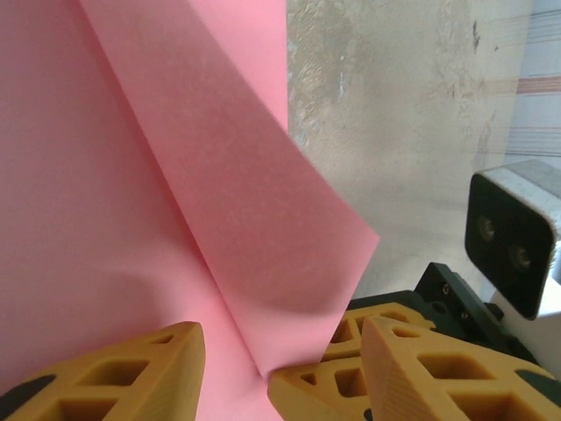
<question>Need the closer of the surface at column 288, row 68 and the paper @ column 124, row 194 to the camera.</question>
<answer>paper @ column 124, row 194</answer>
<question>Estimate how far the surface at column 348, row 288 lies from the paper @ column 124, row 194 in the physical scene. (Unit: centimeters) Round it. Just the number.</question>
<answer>7</answer>
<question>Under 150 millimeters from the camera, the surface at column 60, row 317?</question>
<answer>yes</answer>
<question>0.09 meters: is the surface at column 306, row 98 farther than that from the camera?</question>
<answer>yes</answer>
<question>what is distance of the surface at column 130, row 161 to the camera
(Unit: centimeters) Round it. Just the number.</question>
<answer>8</answer>
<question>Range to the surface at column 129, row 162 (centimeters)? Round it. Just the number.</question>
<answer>8</answer>
